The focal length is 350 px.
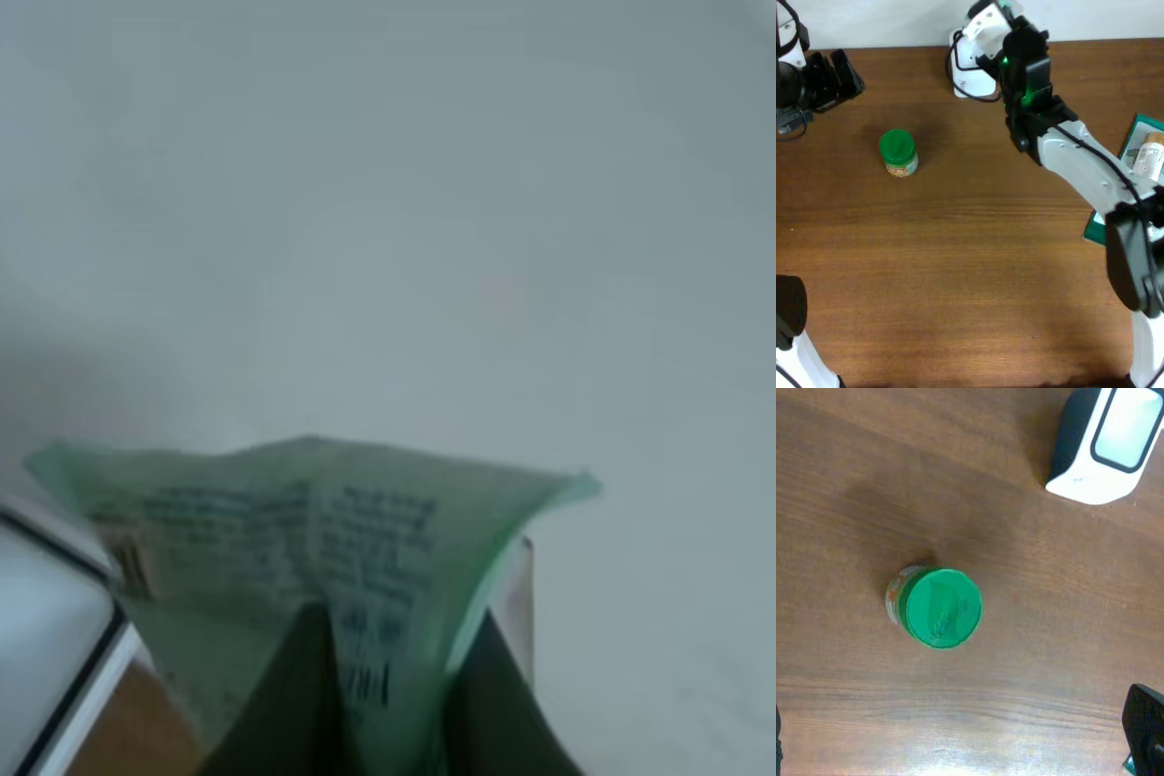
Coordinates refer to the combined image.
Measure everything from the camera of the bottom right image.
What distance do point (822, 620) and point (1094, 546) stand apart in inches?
13.08

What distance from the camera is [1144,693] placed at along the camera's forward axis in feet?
0.295

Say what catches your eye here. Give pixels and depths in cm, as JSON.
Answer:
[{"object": "green lid", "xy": [943, 608], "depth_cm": 28.0}]

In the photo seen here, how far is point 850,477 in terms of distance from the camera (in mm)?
320

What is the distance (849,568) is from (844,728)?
0.509 ft

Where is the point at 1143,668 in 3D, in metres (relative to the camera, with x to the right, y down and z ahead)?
(0.244, 0.123, 0.504)

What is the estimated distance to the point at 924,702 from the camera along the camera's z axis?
36.7cm

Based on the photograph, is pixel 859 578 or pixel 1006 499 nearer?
pixel 859 578

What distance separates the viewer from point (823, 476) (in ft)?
1.017

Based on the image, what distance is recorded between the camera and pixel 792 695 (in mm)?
311

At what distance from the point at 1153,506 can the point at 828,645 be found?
1.480 feet

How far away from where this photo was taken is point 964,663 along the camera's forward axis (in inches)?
15.10

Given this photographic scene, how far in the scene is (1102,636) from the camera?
46.8 cm

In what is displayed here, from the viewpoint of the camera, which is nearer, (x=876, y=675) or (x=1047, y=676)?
(x=876, y=675)

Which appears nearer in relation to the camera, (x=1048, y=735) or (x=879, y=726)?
(x=879, y=726)

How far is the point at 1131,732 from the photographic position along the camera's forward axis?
95mm

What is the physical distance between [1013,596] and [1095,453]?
0.564ft

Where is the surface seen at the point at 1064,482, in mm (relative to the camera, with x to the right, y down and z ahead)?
(102, -109, 386)
